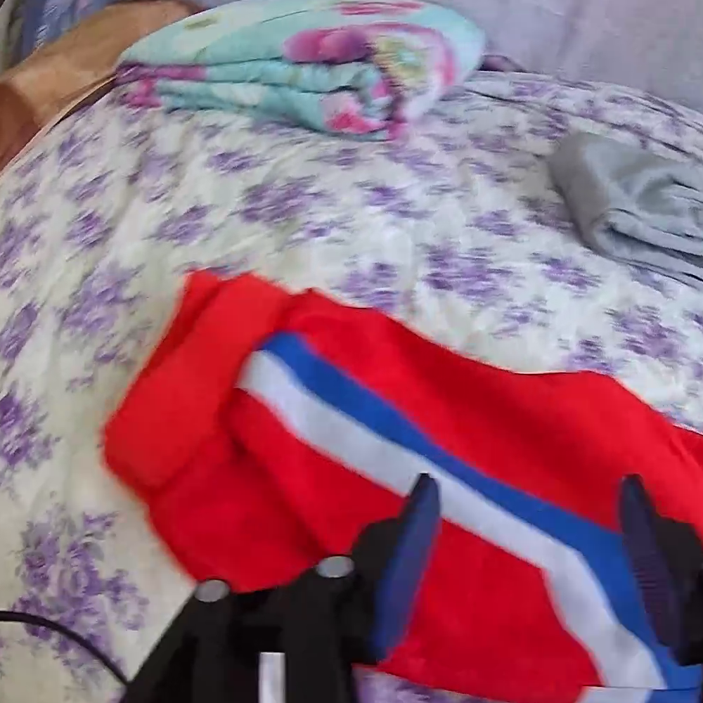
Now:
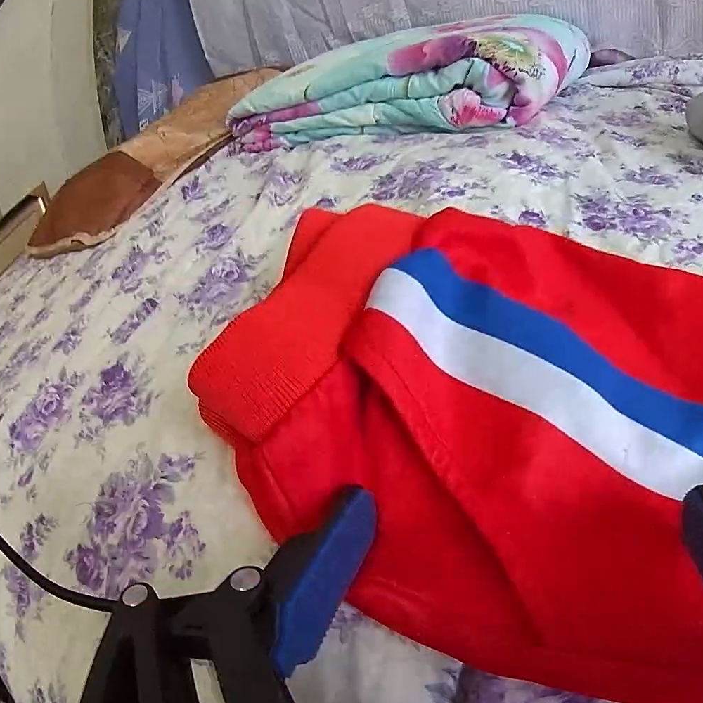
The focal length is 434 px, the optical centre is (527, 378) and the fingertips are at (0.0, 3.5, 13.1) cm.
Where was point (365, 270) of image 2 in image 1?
[240, 343]
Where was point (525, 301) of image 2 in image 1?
[367, 384]
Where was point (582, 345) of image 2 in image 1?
[410, 425]
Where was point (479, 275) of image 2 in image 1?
[332, 359]
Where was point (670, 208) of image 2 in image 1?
[509, 268]
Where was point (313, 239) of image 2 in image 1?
[199, 305]
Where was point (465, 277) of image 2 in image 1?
[320, 359]
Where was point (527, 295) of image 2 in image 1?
[369, 379]
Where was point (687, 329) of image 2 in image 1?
[494, 415]
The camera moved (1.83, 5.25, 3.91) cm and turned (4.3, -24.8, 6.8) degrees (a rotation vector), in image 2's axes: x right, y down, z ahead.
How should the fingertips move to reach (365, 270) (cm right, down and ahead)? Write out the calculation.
In image 1: (240, 343)
Lens distortion: too large to triangulate
Estimated depth ≈ 13.7 cm
Right of the camera ≈ -5.5 cm
Down from the camera ≈ -3.7 cm
Offset = (right, down, depth) - fingertips = (-5.5, -3.7, 13.7) - (0.0, 3.5, 13.1) = (-5.5, -7.2, 0.6) cm
Between the fingers? no
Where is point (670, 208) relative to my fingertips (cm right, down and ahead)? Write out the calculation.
In image 1: (509, 268)
Lens distortion: too large to triangulate
Estimated depth ≈ 28.2 cm
Right of the camera ≈ 10.2 cm
Down from the camera ≈ -12.2 cm
Offset = (right, down, depth) - fingertips = (10.2, -12.2, 28.2) - (0.0, 3.5, 13.1) = (10.2, -15.7, 15.1) cm
Between the fingers? no
